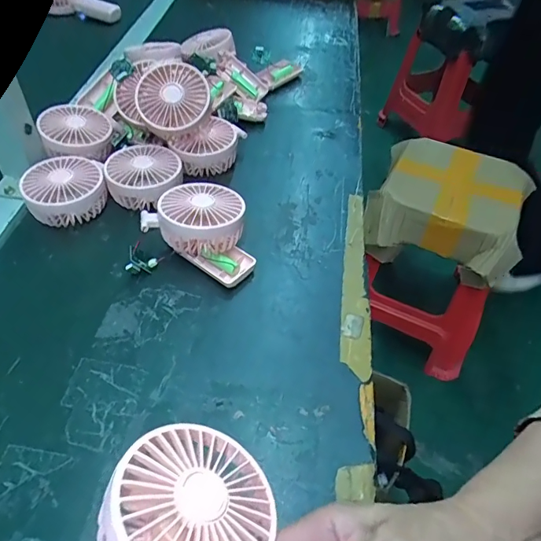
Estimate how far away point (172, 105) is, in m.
0.50
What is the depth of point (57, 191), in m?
0.48
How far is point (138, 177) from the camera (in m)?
0.50
